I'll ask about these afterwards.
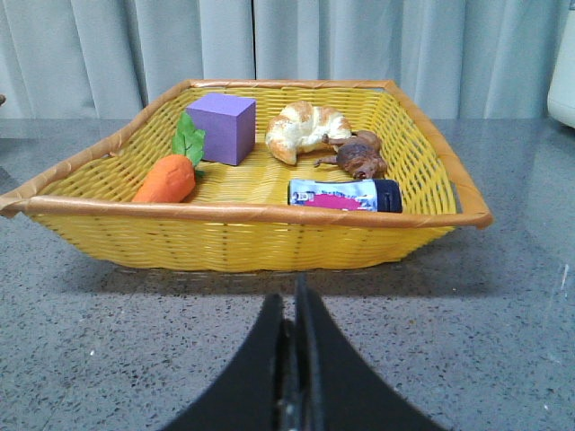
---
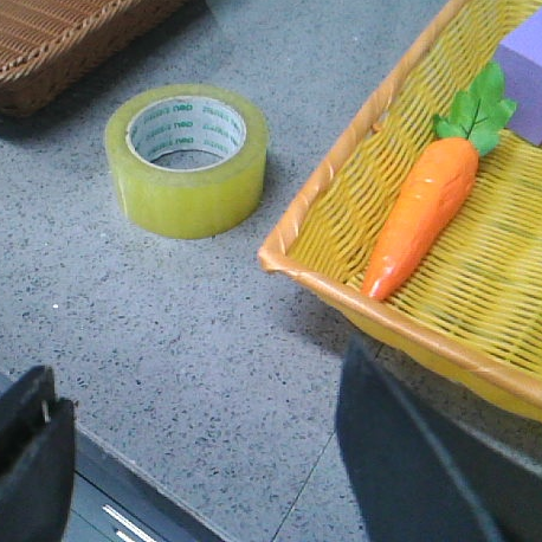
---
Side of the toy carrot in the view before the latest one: left.
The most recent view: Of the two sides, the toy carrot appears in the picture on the right.
